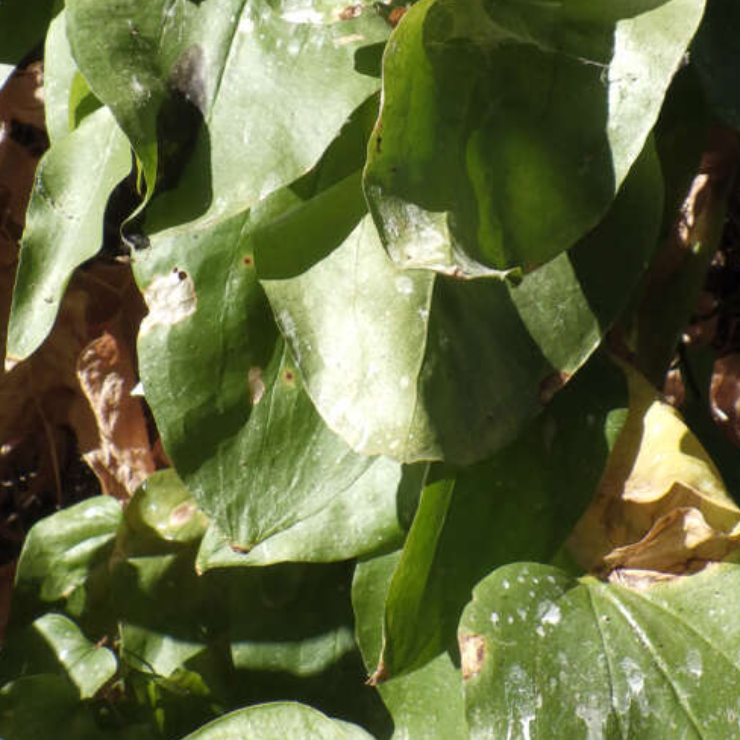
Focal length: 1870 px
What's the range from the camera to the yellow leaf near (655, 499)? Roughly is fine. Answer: about 33 centimeters
